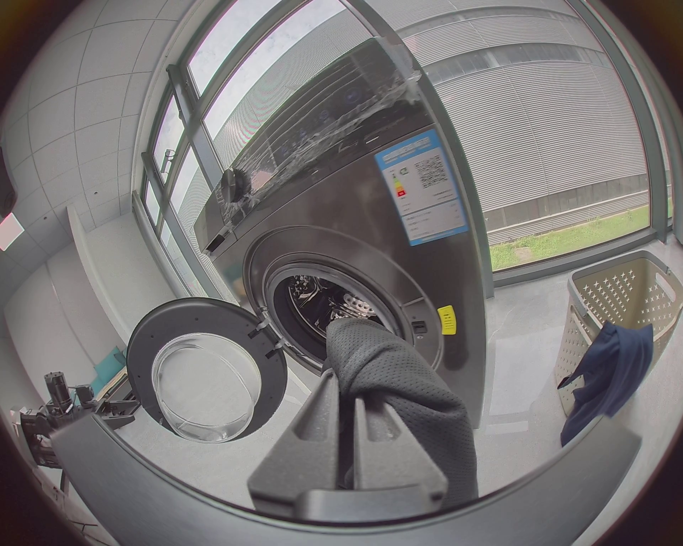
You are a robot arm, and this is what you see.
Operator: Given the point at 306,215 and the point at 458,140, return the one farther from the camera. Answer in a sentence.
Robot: In this photo, of the point at 306,215 and the point at 458,140, the more distant one is the point at 458,140.
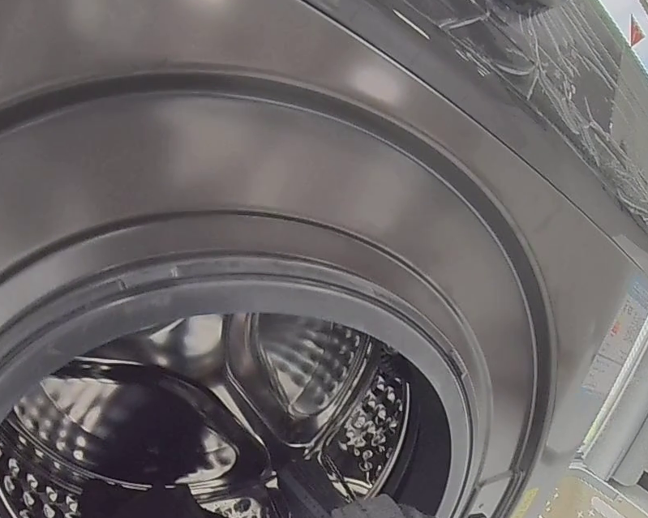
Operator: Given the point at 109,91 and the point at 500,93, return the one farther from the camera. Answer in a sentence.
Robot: In this photo, of the point at 109,91 and the point at 500,93, the more distant one is the point at 500,93.
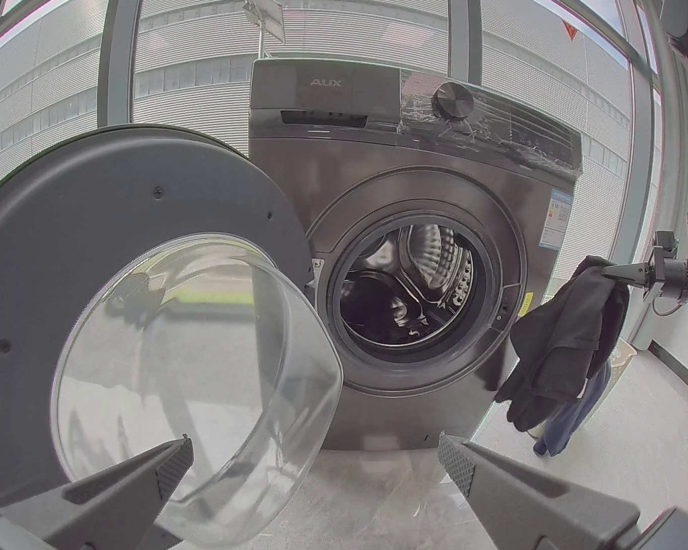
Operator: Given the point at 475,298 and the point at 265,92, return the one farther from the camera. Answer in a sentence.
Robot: In this photo, of the point at 475,298 and the point at 265,92, the more distant one is the point at 475,298.
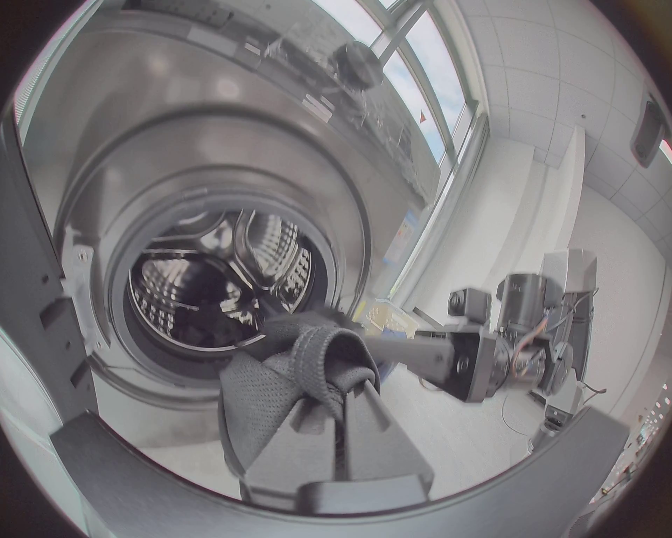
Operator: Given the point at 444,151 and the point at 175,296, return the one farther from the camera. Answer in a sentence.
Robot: In this photo, of the point at 444,151 and the point at 175,296, the more distant one is the point at 444,151.
